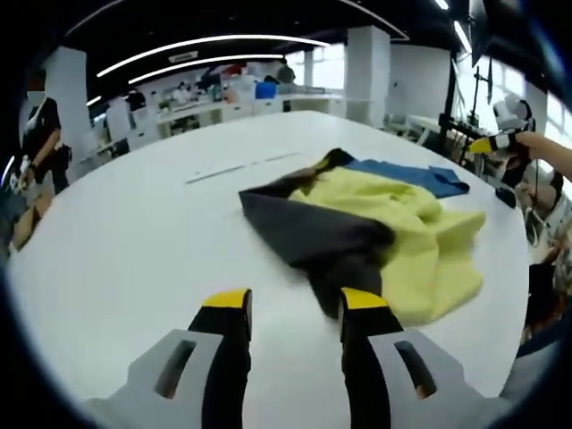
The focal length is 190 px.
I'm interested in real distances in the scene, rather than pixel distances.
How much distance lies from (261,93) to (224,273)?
2.514m

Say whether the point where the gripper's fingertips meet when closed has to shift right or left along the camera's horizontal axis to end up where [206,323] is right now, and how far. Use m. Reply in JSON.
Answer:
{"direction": "left", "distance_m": 0.037}

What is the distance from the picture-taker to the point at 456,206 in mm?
266

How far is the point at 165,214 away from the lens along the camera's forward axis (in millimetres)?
258

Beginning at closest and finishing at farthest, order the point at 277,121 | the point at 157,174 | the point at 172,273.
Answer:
the point at 172,273, the point at 157,174, the point at 277,121

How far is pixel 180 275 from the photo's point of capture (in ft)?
0.569

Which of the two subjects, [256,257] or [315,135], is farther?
[315,135]

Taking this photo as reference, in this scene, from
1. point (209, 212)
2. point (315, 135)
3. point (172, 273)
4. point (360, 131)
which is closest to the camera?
point (172, 273)

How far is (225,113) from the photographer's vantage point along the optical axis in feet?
6.266

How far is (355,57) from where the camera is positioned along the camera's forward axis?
2.904 metres

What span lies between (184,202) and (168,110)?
5.665m

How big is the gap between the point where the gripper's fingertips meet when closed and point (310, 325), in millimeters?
50

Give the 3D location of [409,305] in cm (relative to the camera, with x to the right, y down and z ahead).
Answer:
(9.7, 7.9, 12.4)

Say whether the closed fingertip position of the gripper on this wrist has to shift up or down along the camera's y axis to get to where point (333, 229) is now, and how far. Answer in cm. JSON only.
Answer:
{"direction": "up", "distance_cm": 3.2}

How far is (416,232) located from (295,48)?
6364mm

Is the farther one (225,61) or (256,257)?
(225,61)

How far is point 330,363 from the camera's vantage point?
0.356 ft

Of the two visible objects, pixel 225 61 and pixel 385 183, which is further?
pixel 225 61

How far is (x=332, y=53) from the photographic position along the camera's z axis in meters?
3.624

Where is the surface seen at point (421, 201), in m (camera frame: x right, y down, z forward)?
(0.192, -0.014, 0.241)

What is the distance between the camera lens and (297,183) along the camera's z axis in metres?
0.296

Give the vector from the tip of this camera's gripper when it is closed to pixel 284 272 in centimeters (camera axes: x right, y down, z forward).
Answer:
(-0.7, 1.1, 5.8)

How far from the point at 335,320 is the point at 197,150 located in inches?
22.24

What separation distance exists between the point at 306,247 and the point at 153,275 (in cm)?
18.5

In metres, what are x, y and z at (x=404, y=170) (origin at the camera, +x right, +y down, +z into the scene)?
(0.247, -0.091, 0.369)

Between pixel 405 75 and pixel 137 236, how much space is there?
4895 millimetres

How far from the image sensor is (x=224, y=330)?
6.5cm
